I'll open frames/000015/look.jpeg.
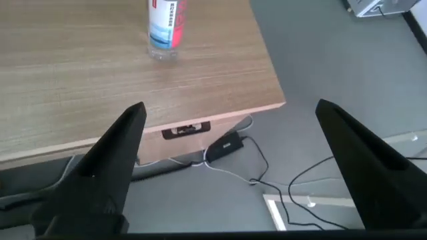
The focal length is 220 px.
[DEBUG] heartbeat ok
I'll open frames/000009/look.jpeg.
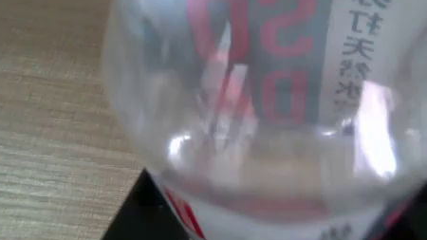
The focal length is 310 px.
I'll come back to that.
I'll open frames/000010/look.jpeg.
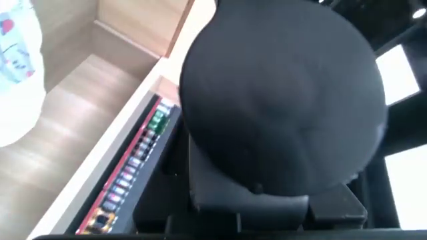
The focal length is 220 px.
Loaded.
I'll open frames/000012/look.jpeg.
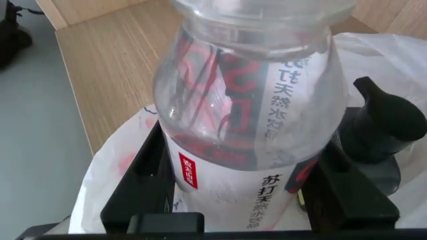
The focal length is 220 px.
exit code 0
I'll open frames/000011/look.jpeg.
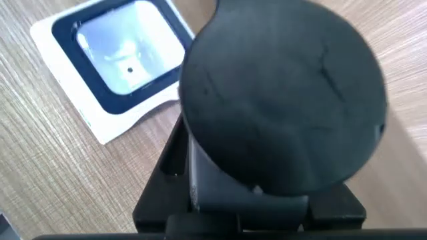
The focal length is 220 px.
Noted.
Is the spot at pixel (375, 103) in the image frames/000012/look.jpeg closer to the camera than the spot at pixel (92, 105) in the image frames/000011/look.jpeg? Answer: yes
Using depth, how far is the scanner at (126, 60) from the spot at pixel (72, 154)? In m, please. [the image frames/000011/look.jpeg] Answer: 0.10 m
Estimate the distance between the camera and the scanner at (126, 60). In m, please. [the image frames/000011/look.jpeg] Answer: 0.16 m
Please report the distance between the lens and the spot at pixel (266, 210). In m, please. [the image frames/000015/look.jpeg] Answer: 1.19 m
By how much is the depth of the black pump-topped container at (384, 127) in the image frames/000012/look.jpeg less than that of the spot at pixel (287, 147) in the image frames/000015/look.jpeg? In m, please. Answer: 1.23 m
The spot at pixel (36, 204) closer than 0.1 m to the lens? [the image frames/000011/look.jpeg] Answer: no
